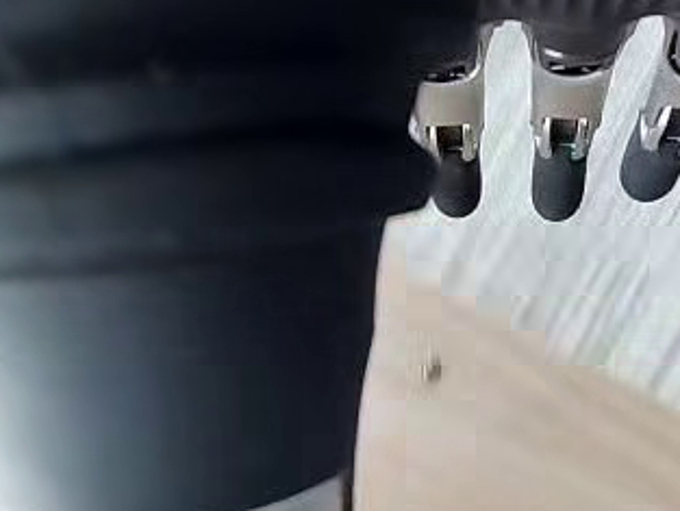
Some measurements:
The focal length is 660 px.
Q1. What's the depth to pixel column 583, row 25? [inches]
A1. 3.4 in

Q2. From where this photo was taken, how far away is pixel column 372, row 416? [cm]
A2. 26.4 cm

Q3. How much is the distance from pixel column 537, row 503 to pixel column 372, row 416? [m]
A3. 0.088 m

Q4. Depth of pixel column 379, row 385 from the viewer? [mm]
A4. 265 mm

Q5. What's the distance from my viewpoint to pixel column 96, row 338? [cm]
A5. 5.6 cm

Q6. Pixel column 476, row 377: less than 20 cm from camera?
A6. no

